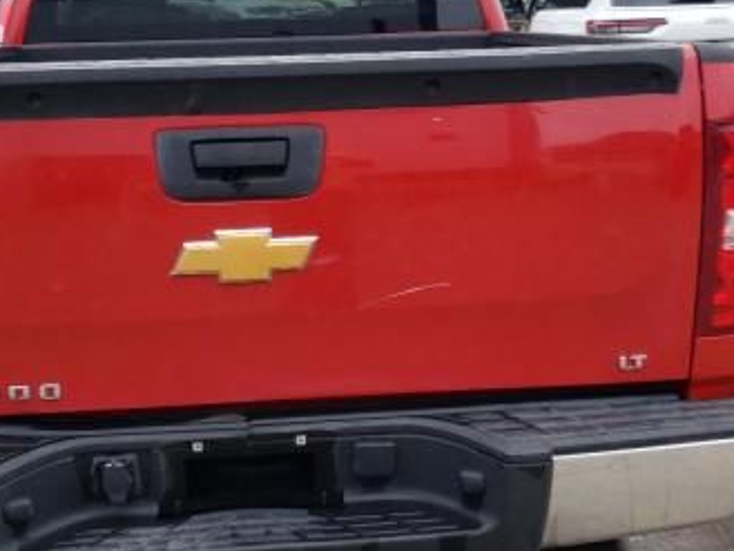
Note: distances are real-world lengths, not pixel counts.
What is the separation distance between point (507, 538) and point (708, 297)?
666mm

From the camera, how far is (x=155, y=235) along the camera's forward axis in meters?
2.23

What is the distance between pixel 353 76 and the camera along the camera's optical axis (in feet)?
7.30

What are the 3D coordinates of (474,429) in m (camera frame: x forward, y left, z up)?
(2.32, -0.22, -0.32)

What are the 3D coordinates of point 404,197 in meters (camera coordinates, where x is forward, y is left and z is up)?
(2.26, -0.08, 0.16)

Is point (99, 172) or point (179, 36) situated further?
point (179, 36)

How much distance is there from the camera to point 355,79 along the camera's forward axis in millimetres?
2228

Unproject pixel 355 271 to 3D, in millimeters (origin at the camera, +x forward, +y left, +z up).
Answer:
(2276, 23, 10)

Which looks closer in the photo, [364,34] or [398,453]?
[398,453]

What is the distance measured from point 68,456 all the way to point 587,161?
3.98ft

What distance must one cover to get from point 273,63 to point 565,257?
0.73 metres

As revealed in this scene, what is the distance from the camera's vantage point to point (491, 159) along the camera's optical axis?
7.42 feet

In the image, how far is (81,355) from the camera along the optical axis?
2285 millimetres

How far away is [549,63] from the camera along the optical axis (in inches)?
86.8

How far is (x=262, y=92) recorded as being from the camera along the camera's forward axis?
2.22 m

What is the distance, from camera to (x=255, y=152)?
2.22 metres

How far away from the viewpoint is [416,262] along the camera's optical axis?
2291 mm

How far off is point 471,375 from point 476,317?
0.13m

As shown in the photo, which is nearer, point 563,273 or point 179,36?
point 563,273

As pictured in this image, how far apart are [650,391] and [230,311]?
942 millimetres

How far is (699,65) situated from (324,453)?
1.13m
